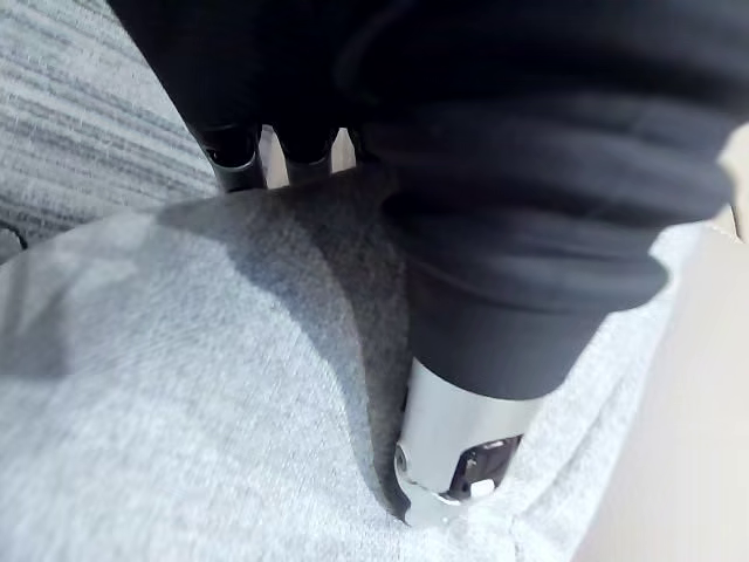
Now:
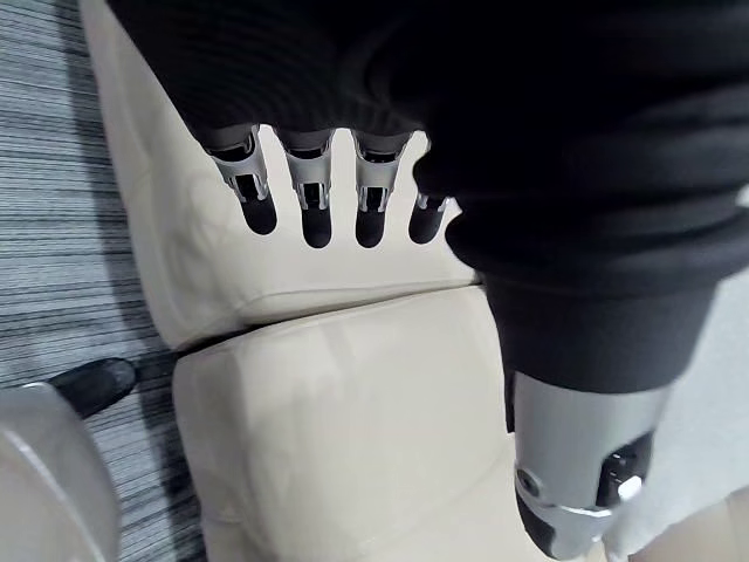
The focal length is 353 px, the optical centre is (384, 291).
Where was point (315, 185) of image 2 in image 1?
moved
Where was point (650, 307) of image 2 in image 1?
on the gripper
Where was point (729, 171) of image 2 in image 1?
on the gripper
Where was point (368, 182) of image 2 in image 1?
moved
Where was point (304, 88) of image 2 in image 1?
on the gripper
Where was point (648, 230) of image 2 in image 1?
on the gripper
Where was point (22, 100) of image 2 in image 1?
out of view
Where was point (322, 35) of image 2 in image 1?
on the gripper
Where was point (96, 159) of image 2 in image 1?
out of view
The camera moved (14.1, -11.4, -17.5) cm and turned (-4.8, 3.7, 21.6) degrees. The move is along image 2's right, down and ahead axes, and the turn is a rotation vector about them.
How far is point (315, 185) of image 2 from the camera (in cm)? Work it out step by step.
In image 1: it moved, so can't triangulate
Estimated depth ≈ 14.6 cm
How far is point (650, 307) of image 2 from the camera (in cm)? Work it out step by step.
In image 1: it moves with the camera, so can't triangulate
Estimated depth ≈ 5.1 cm
